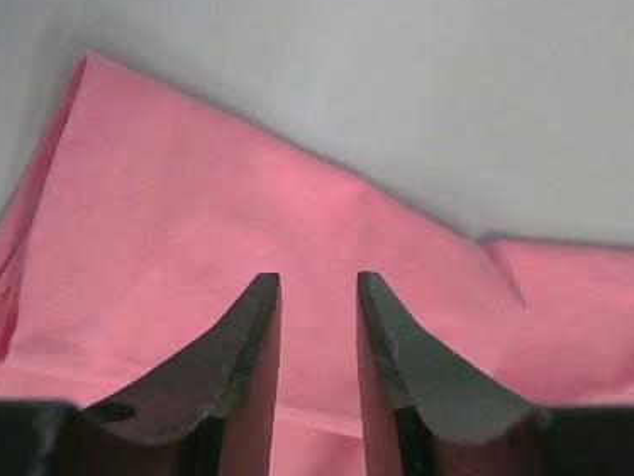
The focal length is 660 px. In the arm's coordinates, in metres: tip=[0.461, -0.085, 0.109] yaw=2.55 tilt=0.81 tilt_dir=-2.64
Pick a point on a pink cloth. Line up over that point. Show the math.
Pink cloth: at (197, 224)
Spot straight below the gripper: (198, 217)
Offset right in the image: about -0.001 m
Offset up in the image: about -0.002 m
Image right, in the arm's axes = (cos(yaw), sin(yaw)) = (cos(2.55), sin(2.55)) = (-0.830, 0.558)
Image up, in the arm's axes = (-sin(yaw), cos(yaw)) = (-0.558, -0.830)
Move = offset right * image right + offset up * image up = -0.001 * (-0.830, 0.558) + (-0.002) * (-0.558, -0.830) = (0.002, 0.001) m
New position = tip + move = (0.461, -0.085) + (0.002, 0.001) = (0.463, -0.084) m
Length of the move = sqrt(0.002^2 + 0.001^2) = 0.002 m
Lined up before moving (within 0.02 m)? 0.002 < 0.02, so yes
